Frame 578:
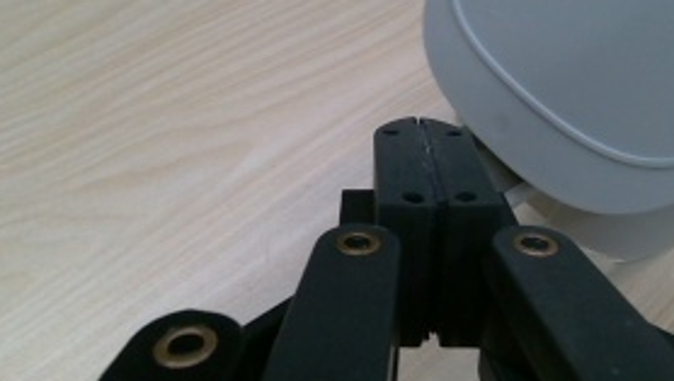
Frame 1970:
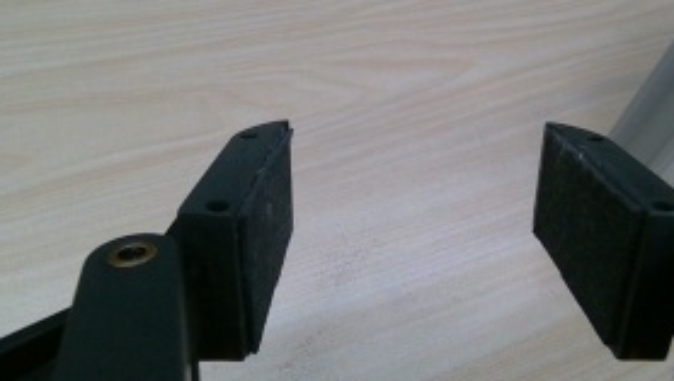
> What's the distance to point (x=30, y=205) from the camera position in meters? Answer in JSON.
{"value_m": 0.198}
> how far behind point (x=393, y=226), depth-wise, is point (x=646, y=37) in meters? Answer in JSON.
{"value_m": 0.084}
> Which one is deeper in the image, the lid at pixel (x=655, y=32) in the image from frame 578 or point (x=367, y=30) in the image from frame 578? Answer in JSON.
{"value": "point (x=367, y=30) in the image from frame 578"}
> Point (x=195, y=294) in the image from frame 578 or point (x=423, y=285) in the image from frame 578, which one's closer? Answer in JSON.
{"value": "point (x=423, y=285) in the image from frame 578"}
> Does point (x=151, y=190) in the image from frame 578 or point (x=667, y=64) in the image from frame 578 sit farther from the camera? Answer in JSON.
{"value": "point (x=151, y=190) in the image from frame 578"}
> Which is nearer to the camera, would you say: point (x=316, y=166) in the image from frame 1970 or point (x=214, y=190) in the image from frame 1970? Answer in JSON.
{"value": "point (x=214, y=190) in the image from frame 1970"}
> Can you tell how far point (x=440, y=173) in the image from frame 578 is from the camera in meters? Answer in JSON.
{"value_m": 0.091}
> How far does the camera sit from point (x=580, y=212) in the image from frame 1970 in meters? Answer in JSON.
{"value_m": 0.094}
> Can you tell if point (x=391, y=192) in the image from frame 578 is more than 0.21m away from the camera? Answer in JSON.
{"value": false}
